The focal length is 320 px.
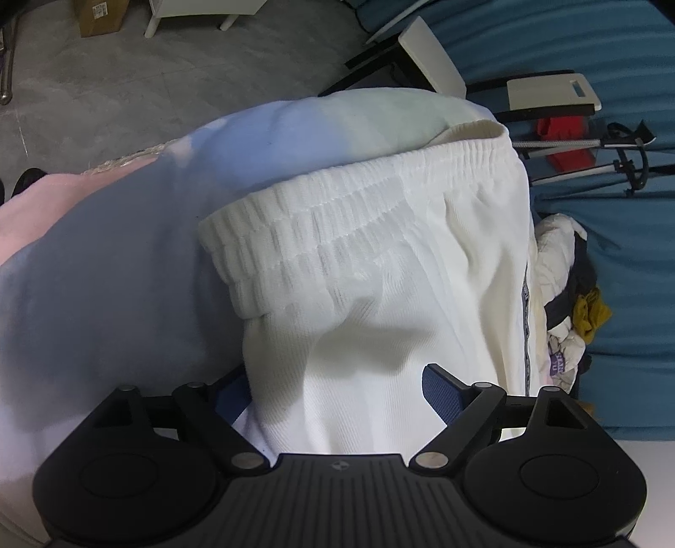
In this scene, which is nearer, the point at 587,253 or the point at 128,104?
the point at 128,104

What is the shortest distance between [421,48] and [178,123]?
0.890 m

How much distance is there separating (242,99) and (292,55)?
1.306 ft

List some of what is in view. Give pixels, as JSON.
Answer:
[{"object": "elastic waistband", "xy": [346, 219]}]

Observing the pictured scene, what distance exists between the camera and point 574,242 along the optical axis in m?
1.179

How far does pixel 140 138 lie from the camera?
69.3cm

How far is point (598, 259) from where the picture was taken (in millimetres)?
1264

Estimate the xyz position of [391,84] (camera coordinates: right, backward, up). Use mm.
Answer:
(257, -1417, 1115)

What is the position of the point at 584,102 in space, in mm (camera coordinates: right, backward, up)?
(844, -709, 667)

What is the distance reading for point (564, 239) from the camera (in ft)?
3.521

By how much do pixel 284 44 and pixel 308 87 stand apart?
252mm

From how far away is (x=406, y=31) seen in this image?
0.829 meters

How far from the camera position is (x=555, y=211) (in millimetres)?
1336

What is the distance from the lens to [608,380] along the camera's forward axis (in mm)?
1416

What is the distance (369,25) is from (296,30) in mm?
594

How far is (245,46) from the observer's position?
0.915 meters

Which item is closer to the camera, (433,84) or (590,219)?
(433,84)

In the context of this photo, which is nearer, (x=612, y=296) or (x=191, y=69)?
(x=191, y=69)
